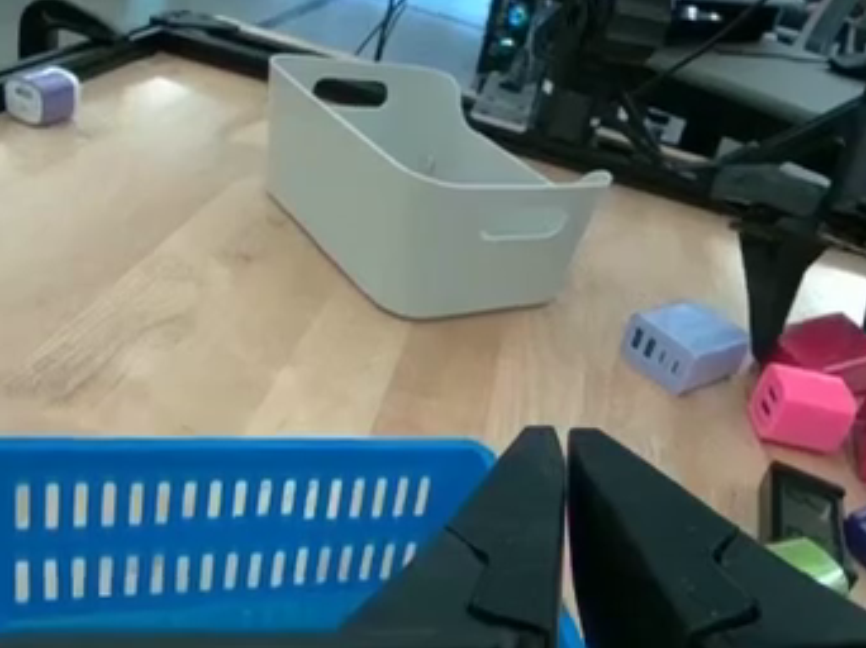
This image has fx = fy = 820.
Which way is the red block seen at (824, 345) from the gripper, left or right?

Right

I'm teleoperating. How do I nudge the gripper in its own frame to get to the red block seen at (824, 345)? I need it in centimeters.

Right 17.9 centimeters, down 11.9 centimeters and forward 32.9 centimeters

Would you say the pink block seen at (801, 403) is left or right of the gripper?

Right

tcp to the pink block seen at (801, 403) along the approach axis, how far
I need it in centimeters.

27.2 centimeters

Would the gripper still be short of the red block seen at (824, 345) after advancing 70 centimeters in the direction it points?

No

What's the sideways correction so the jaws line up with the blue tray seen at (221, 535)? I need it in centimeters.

Left 9.0 centimeters

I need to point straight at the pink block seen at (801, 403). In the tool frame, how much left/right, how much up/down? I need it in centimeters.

Right 14.6 centimeters and down 12.7 centimeters

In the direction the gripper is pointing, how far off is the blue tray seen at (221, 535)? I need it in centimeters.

11.2 centimeters

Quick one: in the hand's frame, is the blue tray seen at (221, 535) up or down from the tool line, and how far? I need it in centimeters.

Down 9.2 centimeters

